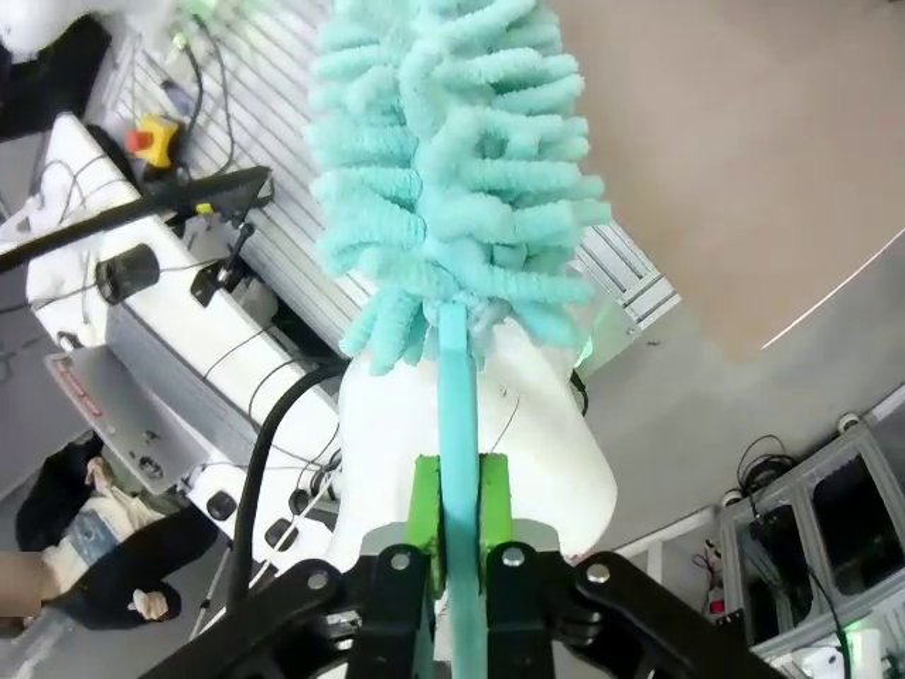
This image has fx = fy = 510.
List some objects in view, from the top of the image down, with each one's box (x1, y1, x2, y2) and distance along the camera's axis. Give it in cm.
brown board: [549, 0, 905, 358]; 41.9 cm
white desk: [27, 115, 339, 571]; 83.2 cm
black cylindrical speaker: [95, 243, 161, 306]; 75.2 cm
silver laptop: [45, 345, 208, 495]; 84.2 cm
gray metal frame cart: [720, 424, 905, 676]; 120.7 cm

